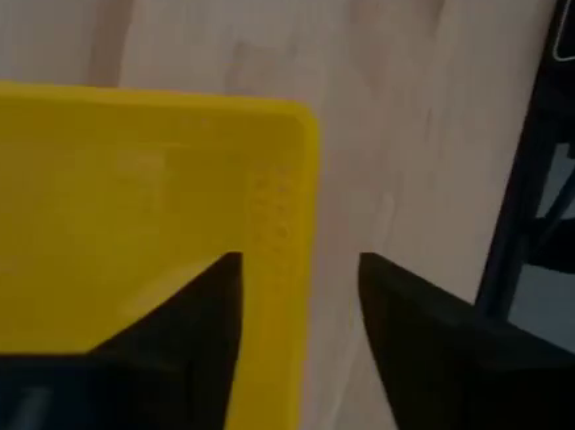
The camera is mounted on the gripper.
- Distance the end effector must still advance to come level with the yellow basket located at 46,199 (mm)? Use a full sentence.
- Looking down the gripper's axis, the fingertips are behind the yellow basket located at 46,199 by 68 millimetres.
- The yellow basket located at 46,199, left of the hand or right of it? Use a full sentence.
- The side of the gripper that the yellow basket located at 46,199 is on is the left.
